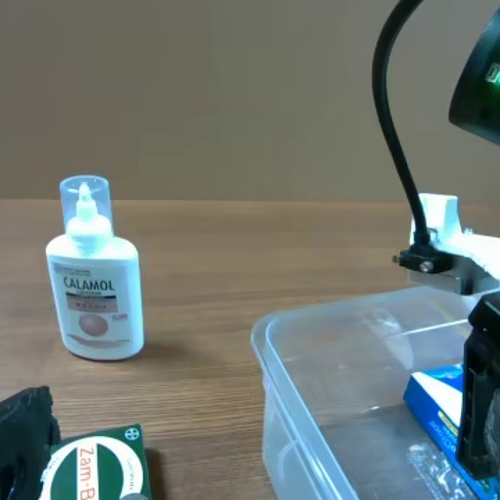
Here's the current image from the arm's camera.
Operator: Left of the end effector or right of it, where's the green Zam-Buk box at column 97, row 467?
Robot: Left.
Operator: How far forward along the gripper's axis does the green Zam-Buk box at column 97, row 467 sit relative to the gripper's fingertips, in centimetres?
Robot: 9.2 cm.
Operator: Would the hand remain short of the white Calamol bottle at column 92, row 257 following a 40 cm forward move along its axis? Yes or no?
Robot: No.
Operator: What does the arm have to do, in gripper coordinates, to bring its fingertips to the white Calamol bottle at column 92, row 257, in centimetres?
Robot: 11.8 cm to the left; 6.1 cm down; 19.2 cm forward.
